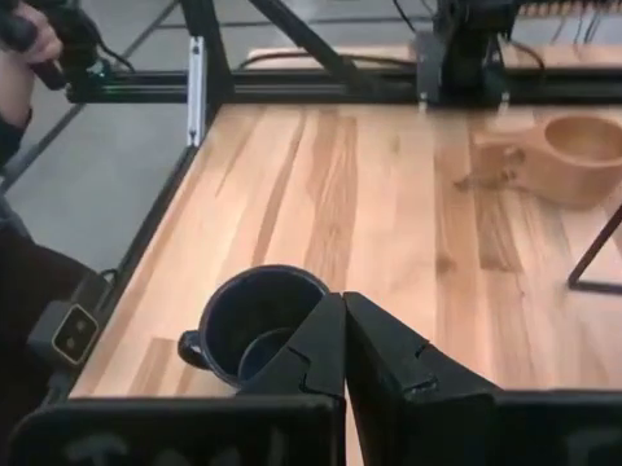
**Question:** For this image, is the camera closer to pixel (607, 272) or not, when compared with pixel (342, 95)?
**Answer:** yes

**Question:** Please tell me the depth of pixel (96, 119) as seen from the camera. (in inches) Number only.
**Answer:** 90.9

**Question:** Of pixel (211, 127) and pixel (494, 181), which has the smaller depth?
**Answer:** pixel (494, 181)

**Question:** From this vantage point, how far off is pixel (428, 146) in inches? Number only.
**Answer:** 21.8

